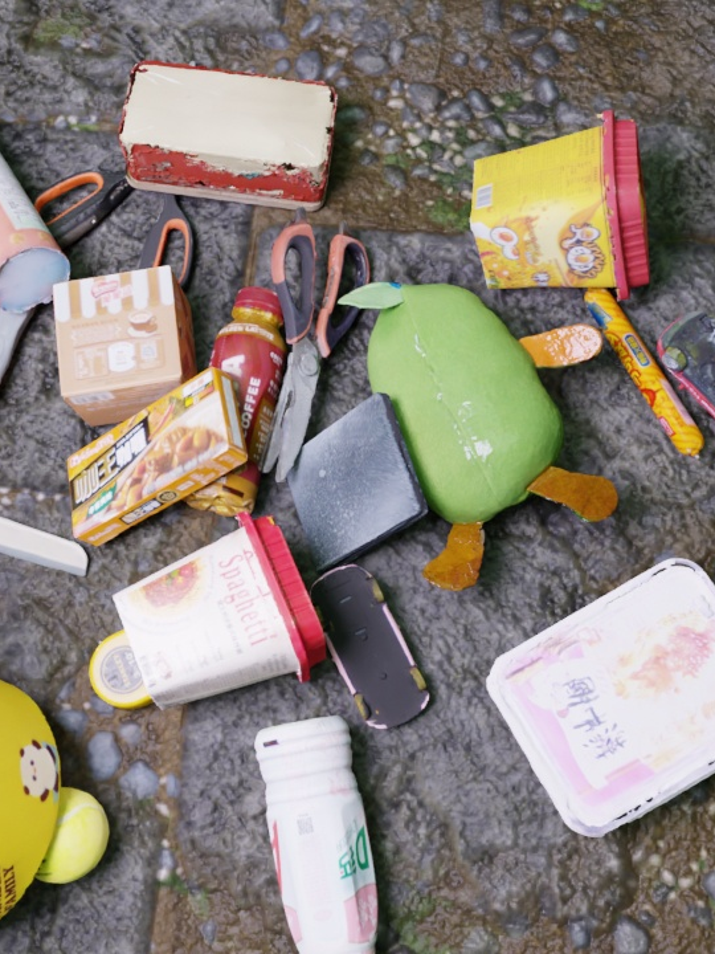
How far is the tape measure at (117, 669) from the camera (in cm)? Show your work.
Edge pixels: (108, 636), (137, 708)
Actual span ≈ 5.8 cm
Apparent span = √((137 - 108)² + (708 - 636)²) = 78 px
Focal length ≈ 1210 px
Depth = focal length × actual span / apparent span = 1210 × 5.8 / 78 = 90.0 cm
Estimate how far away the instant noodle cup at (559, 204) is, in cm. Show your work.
Edge pixels: (606, 110), (606, 288)
Actual span ≈ 13.5 cm
Apparent span = 288 - 110 = 178 px
Depth = focal length × actual span / apparent span = 1210 × 13.5 / 178 = 91.8 cm
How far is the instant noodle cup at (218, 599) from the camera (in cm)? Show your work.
Edge pixels: (129, 648), (304, 585)
Actual span ≈ 13.0 cm
Apparent span = √((304 - 129)² + (648 - 585)²) = 186 px
Depth = focal length × actual span / apparent span = 1210 × 13.0 / 186 = 84.6 cm
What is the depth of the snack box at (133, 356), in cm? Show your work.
Edge pixels: (123, 271), (123, 420)
Actual span ≈ 11.6 cm
Apparent span = 420 - 271 = 149 px
Depth = focal length × actual span / apparent span = 1210 × 11.6 / 149 = 94.2 cm
